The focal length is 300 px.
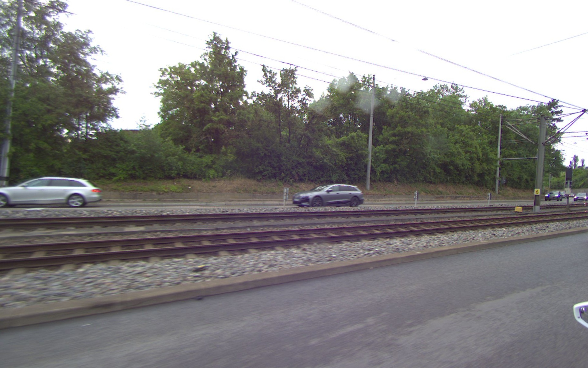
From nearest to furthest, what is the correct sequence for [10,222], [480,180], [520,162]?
[10,222] → [480,180] → [520,162]

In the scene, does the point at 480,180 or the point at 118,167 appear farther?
the point at 480,180

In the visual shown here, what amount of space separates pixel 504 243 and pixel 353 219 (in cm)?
490

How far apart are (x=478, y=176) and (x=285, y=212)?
131 ft

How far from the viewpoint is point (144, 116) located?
69.1 feet

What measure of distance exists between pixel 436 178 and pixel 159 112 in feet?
114

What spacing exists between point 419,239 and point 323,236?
2626 millimetres

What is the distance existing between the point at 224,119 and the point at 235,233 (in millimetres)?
17140

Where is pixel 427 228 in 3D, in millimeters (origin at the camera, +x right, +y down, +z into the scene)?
(4393, 1352, 10068)

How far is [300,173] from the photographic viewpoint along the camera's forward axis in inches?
1107

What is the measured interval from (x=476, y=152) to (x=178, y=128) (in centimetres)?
3908

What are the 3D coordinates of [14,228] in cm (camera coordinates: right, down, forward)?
(-731, 104, 782)

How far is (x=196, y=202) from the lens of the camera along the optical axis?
1975cm

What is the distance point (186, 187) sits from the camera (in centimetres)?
2172

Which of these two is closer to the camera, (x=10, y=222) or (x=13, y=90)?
(x=10, y=222)

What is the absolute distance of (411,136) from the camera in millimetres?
36910

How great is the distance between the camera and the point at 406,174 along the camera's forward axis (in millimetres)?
35727

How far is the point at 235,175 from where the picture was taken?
2526cm

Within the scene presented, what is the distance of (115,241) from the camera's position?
6.85 m

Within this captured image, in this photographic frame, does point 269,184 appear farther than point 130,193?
Yes

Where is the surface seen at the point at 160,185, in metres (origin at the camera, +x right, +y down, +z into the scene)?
(-9.45, -0.08, 21.07)

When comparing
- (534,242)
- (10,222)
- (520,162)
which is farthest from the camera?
(520,162)

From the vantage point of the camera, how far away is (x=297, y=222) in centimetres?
1042
